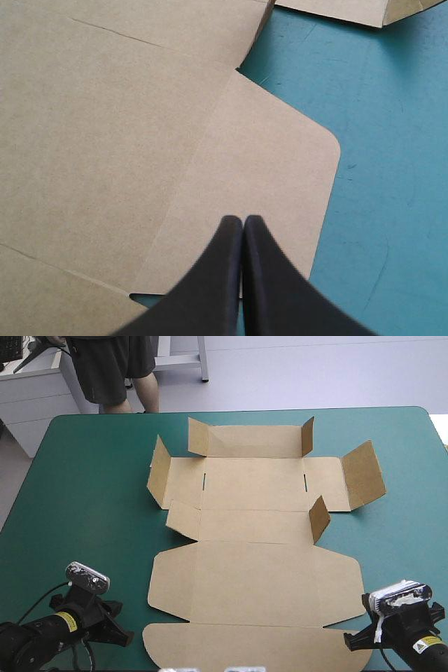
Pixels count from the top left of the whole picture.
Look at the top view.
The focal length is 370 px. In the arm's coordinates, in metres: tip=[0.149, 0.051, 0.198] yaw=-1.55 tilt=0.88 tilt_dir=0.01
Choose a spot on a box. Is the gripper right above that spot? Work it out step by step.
Box: at (112, 132)
Spot straight below the gripper: (233, 294)
Error right in the image ≈ -0.094 m
Error up in the image ≈ 0.112 m
Image right, in the arm's axes = (cos(yaw), sin(yaw)) = (cos(-1.55), sin(-1.55)) = (0.021, -1.000)
Image up, in the arm's axes = (-sin(yaw), cos(yaw)) = (1.000, 0.021)
Move = error right × image right + error up × image up = -0.094 × (0.021, -1.000) + 0.112 × (1.000, 0.021) = (0.110, 0.096) m
Goal = tip + move = (0.149, 0.051) + (0.110, 0.096) = (0.259, 0.147) m
Distance to move = √(0.110² + 0.096²) = 0.146 m
Lined up (within 0.02 m)? 0.146 ≥ 0.02, so no
